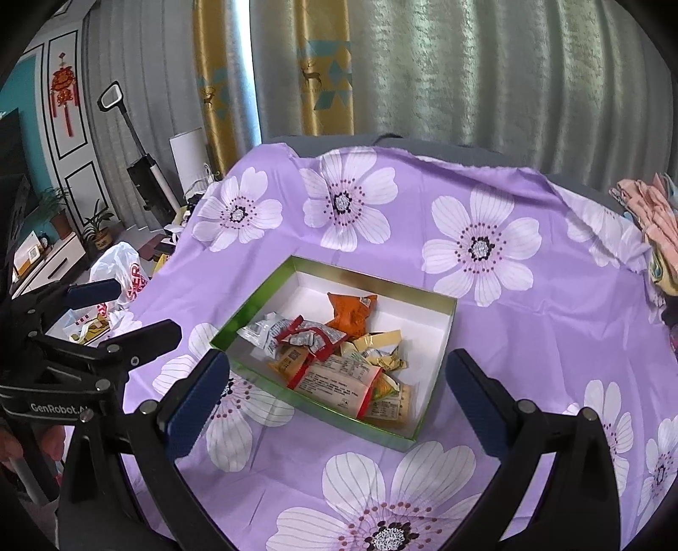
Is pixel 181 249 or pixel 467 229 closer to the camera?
pixel 467 229

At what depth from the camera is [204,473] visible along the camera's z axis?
22.2cm

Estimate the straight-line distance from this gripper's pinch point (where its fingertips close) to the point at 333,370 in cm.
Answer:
16.4

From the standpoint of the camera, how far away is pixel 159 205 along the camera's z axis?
3.692 feet

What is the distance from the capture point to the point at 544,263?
379mm

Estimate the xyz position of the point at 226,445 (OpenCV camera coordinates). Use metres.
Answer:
(-0.145, 0.214, 0.258)

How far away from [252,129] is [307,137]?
0.428 m

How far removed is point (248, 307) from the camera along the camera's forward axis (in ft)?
1.183

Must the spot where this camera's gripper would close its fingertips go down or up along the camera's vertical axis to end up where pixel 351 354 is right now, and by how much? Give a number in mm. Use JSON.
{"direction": "down", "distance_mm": 57}

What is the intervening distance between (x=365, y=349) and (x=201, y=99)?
130.8 cm

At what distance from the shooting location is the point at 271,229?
0.626m

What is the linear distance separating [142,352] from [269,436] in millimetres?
239

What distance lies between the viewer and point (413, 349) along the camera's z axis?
1.170 ft

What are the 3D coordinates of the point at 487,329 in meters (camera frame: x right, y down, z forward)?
(0.231, 0.082, 0.359)

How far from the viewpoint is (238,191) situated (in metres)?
0.636

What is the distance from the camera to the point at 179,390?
71 millimetres

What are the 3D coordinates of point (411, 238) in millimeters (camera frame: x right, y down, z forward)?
(145, -78, 513)

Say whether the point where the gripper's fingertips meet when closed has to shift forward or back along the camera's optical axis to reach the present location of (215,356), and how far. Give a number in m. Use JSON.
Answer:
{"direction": "back", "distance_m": 0.036}

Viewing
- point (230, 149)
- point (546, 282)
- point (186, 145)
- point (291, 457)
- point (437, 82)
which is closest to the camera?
point (291, 457)

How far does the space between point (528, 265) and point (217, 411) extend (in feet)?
1.895

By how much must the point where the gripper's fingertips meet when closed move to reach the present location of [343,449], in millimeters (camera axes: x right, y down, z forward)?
(2, 165, 129)

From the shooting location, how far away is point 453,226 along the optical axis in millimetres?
470

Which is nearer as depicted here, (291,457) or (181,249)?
(291,457)

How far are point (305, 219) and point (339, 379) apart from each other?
16.77 inches

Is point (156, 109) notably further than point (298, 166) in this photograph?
Yes

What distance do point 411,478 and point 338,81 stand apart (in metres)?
1.083

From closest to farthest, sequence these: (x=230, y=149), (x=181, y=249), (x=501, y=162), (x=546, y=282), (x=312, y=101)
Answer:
1. (x=546, y=282)
2. (x=501, y=162)
3. (x=181, y=249)
4. (x=312, y=101)
5. (x=230, y=149)
